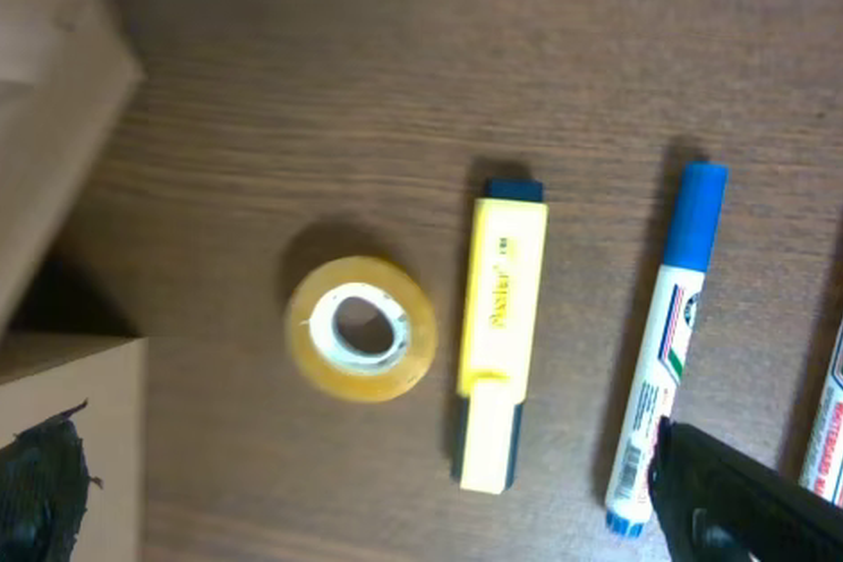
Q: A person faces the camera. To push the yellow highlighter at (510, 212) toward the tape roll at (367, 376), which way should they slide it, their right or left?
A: right
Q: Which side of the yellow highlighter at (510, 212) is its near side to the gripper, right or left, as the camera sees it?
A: left
